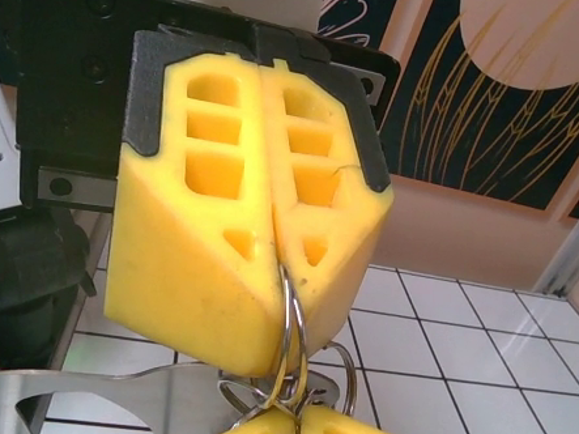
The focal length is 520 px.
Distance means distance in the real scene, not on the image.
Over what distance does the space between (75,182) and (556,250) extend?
2.873 feet

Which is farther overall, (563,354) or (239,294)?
(563,354)

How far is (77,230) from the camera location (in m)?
0.407

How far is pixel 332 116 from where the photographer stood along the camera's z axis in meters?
0.110

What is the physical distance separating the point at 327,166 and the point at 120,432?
1.276 feet

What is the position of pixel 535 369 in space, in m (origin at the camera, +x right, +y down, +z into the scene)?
(0.309, 0.191, 0.637)

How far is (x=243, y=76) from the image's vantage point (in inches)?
4.20

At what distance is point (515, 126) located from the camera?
29.01 inches

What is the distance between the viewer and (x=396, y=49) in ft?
2.186

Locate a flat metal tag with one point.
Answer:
(116, 407)

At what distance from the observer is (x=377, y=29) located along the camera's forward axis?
2.137 ft

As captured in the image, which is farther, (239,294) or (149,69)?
(149,69)

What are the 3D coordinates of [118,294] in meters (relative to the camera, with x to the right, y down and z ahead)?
(-0.030, 0.014, 0.090)

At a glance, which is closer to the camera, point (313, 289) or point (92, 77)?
point (313, 289)

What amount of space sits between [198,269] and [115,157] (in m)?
0.074

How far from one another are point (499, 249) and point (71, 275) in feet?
2.234

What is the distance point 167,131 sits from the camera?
0.290 ft

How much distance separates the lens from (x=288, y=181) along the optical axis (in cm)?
9.2
